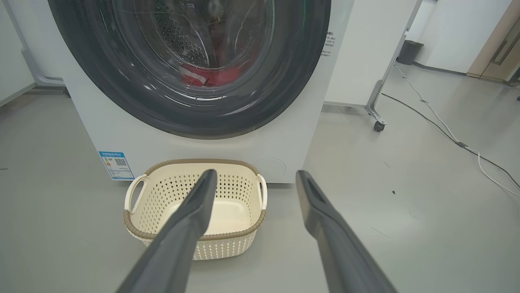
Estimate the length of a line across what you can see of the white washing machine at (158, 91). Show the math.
Actual size: about 57.4 cm
Edges: (69, 91), (325, 91)
Size in the image = 325 - 69 = 256 px
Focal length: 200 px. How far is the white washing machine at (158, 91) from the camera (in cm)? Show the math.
Depth = focal length * actual size / size in the image = 200 * 57.4 / 256 = 44.8 cm
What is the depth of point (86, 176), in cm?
63.6
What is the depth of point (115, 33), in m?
0.37
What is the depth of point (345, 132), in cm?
106.5
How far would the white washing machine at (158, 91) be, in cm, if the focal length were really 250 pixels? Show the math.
Depth = focal length * actual size / size in the image = 250 * 57.4 / 256 = 56.1 cm
